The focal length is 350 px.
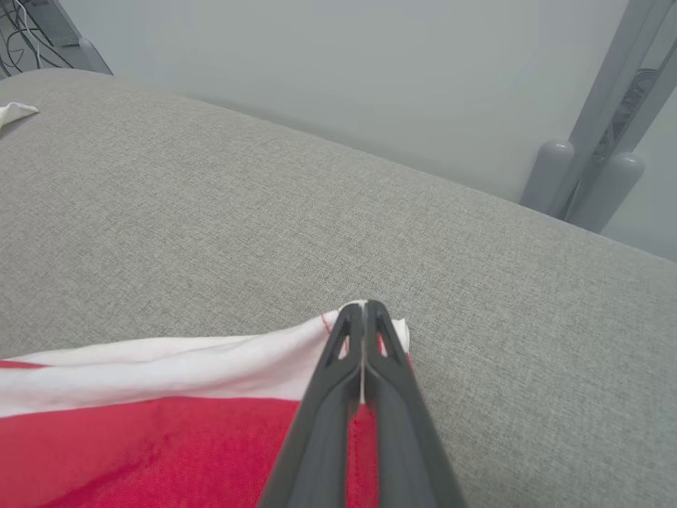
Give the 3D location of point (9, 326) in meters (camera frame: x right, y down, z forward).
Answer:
(-0.180, 0.040, 0.193)

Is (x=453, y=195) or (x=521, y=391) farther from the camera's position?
(x=453, y=195)

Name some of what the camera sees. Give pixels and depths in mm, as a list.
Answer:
- cloth [119, 438]: 138 mm

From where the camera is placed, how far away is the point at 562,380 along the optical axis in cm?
16.7

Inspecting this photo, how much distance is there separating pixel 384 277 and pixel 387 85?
1.156 feet

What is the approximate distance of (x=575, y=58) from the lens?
332 millimetres

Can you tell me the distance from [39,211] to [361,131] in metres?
0.42

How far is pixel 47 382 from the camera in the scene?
15.0 cm

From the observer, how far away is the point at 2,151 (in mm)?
298

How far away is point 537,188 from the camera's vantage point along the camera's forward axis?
461 millimetres

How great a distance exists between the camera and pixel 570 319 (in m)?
0.19

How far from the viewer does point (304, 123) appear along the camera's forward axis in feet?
1.95

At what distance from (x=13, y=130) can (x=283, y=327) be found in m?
0.34

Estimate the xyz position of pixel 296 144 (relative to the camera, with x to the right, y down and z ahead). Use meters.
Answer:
(-0.036, -0.093, 0.299)

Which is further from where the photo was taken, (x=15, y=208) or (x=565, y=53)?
(x=565, y=53)

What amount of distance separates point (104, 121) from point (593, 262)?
0.42 meters

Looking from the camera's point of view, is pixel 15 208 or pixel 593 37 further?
pixel 593 37

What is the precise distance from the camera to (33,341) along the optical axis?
0.612 ft
